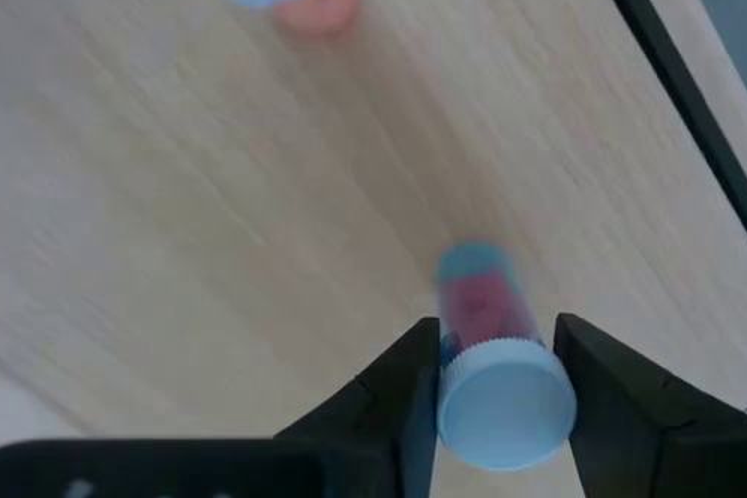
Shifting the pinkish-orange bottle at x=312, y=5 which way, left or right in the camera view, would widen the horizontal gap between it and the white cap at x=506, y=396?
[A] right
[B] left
B
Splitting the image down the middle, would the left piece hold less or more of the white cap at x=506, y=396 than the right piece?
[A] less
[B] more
A
